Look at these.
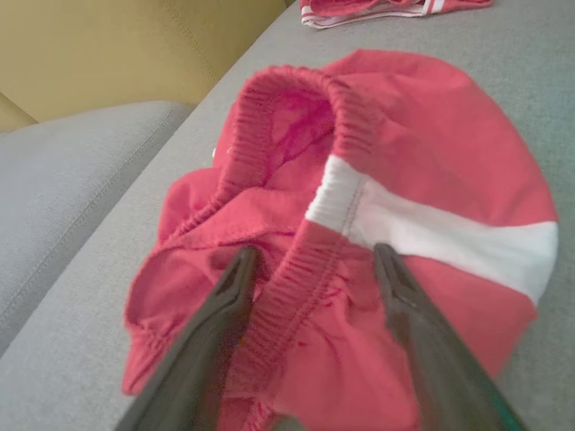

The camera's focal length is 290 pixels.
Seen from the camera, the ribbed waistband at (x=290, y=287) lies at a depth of 9.3 centimeters.
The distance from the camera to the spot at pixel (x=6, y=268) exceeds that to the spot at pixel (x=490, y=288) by 34.6 centimeters.
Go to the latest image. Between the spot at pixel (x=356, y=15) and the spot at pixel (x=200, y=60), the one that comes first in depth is the spot at pixel (x=356, y=15).
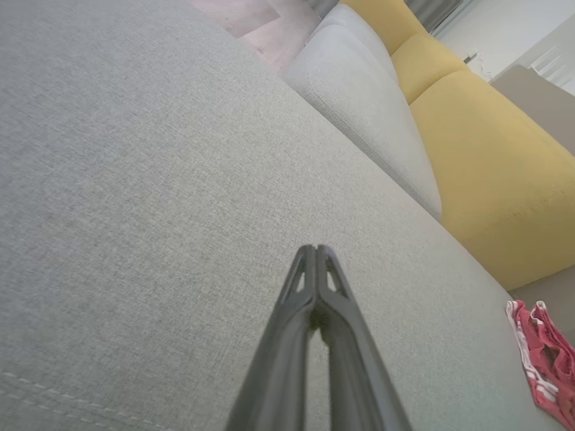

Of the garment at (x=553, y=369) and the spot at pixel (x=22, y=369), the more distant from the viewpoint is the garment at (x=553, y=369).
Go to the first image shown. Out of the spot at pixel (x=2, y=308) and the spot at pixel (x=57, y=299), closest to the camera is the spot at pixel (x=57, y=299).
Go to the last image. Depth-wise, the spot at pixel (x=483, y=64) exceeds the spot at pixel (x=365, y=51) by 55.7 centimeters.
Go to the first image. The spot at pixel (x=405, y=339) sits 7.5 centimeters from the camera.
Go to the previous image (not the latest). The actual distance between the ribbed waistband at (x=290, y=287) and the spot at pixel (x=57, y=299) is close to 26.5 centimeters.
